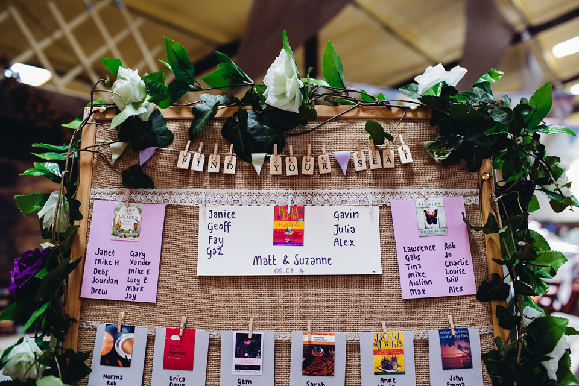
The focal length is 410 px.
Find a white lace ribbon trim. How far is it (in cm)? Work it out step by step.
Position in the image: (277, 335)
Endpoints: (78, 323), (488, 332)
Apparent size = √((488 − 78)² + (332 − 323)²) = 410 px
Real size ≈ 59.1 cm
Depth = focal length × real size ÷ apparent size = 410 × 59.1 ÷ 410 = 59.1 cm
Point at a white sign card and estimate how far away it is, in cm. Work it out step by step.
Position in the image: (287, 240)
Endpoints: (199, 242), (378, 240)
Apparent size = √((378 − 199)² + (242 − 240)²) = 179 px
Real size ≈ 26.5 cm
Depth = focal length × real size ÷ apparent size = 410 × 26.5 ÷ 179 = 60.7 cm
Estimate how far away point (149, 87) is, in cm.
61.2
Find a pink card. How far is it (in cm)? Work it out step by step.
Position in the image: (432, 248)
Endpoints: (421, 199), (443, 295)
Apparent size = √((443 − 421)² + (295 − 199)²) = 98 px
Real size ≈ 14.6 cm
Depth = focal length × real size ÷ apparent size = 410 × 14.6 ÷ 98 = 61.1 cm
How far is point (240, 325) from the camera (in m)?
0.60
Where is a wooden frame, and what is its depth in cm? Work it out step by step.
Position in the image: (224, 114)
Endpoints: (82, 208), (489, 181)
Apparent size = √((489 − 82)² + (208 − 181)²) = 408 px
Real size ≈ 62.3 cm
Depth = focal length × real size ÷ apparent size = 410 × 62.3 ÷ 408 = 62.6 cm
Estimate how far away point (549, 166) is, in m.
0.60
